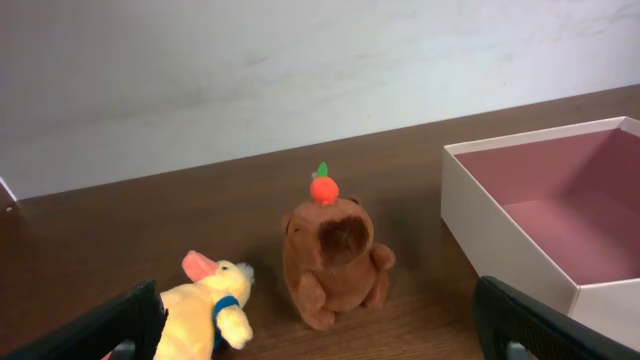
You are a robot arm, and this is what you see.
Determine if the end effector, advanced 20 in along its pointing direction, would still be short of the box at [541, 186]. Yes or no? no
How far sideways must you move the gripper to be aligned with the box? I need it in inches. right: 9.9 in
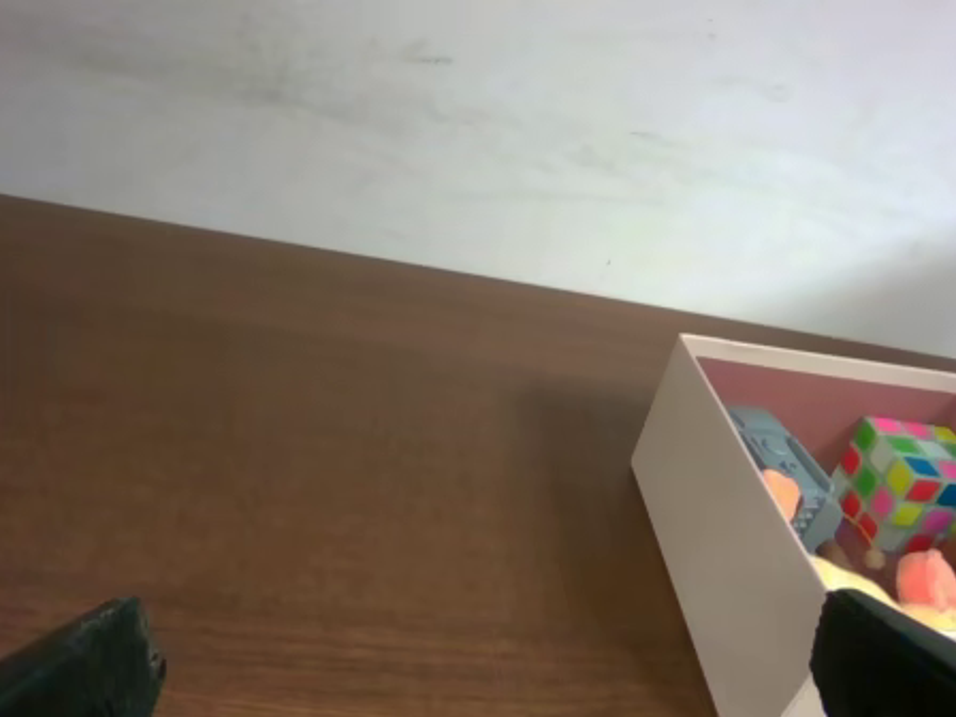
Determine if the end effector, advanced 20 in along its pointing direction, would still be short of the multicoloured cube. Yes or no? no
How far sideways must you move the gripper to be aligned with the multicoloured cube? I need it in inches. right: 9.0 in
